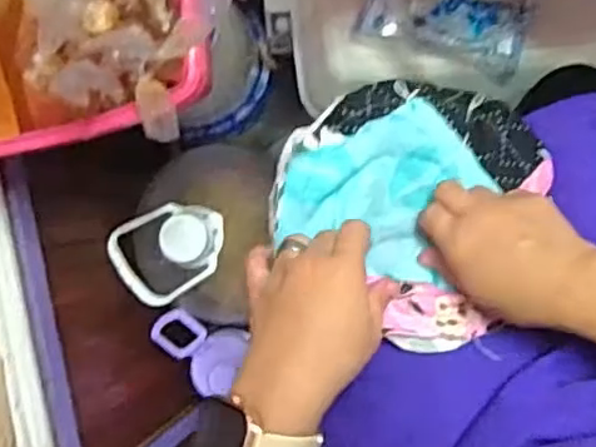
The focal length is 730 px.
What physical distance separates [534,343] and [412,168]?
5.41 inches

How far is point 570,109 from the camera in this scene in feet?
1.586

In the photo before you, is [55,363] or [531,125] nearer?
[531,125]

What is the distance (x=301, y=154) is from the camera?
47.9 cm

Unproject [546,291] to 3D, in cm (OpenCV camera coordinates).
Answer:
(14.0, 3.8, 39.8)

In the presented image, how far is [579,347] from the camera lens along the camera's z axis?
16.40 inches

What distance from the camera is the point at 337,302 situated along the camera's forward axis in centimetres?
42.4

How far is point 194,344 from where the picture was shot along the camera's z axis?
0.734 meters

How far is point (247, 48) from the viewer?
30.62 inches

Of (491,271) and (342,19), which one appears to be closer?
(491,271)

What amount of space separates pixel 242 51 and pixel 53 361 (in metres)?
0.369

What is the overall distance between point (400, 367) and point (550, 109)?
0.205 meters

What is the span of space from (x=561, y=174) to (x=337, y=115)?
0.155 meters

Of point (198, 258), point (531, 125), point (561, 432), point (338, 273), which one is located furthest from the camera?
point (198, 258)

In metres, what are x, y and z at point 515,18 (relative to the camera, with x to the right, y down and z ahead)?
(0.170, -0.161, 0.552)

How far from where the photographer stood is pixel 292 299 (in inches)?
16.53

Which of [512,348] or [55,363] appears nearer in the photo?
[512,348]

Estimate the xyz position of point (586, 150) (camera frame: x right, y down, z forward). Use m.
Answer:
(0.192, -0.048, 0.464)

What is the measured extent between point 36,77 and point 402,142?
21.9 cm

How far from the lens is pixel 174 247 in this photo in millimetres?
631

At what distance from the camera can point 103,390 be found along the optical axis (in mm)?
682

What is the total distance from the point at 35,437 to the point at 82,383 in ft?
0.361

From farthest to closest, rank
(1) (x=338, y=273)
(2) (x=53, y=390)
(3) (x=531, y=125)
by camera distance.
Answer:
(2) (x=53, y=390) > (3) (x=531, y=125) > (1) (x=338, y=273)
